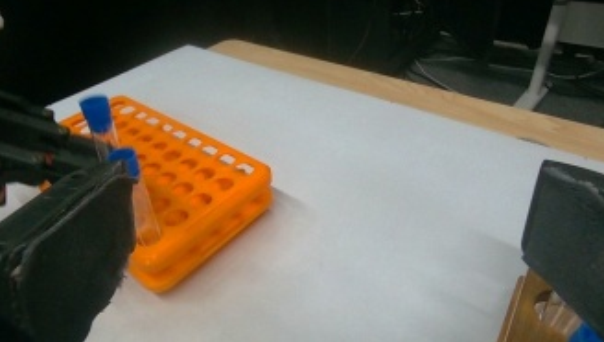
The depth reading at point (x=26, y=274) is 2.2 inches.
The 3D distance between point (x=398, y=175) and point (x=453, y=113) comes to 6.6 inches.
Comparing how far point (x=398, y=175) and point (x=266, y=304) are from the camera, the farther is point (x=398, y=175).
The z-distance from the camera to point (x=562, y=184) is 3.1 inches.
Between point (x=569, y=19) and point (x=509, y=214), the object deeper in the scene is point (x=569, y=19).
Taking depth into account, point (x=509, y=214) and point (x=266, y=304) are 8.2 inches apart.
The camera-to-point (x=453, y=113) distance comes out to 19.4 inches.
